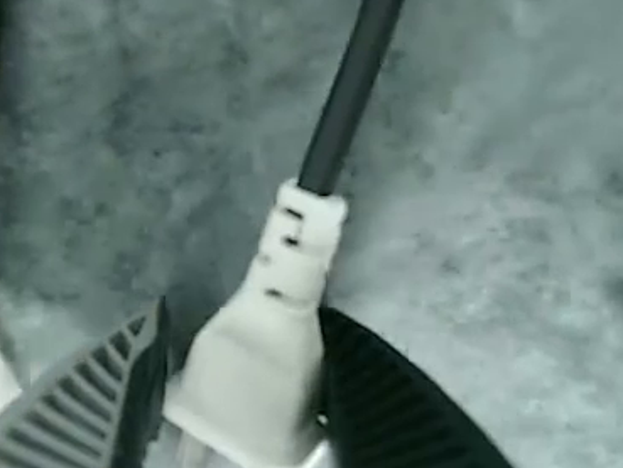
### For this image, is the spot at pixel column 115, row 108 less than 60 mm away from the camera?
No.

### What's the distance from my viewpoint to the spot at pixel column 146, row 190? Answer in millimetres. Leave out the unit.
125

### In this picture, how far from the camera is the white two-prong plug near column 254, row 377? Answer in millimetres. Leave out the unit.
114

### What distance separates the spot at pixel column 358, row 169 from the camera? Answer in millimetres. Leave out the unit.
123

